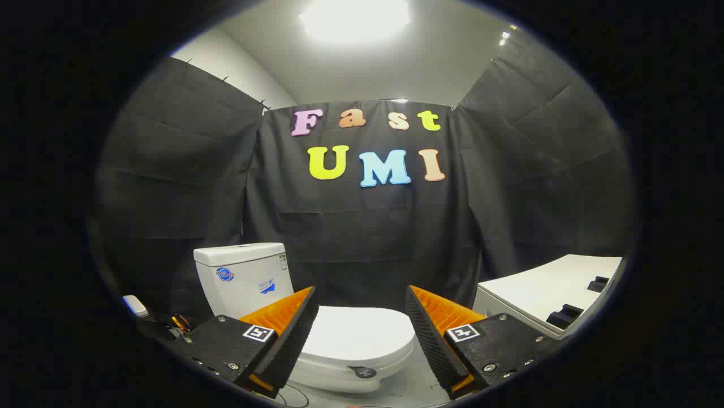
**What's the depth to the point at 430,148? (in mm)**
1373 millimetres

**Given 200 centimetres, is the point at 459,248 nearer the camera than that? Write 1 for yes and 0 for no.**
1

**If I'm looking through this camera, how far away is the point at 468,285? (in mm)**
951 millimetres

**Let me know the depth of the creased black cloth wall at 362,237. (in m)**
1.193 metres

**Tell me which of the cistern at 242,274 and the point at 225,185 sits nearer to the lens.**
the cistern at 242,274

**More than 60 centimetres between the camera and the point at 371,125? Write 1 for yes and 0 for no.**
1

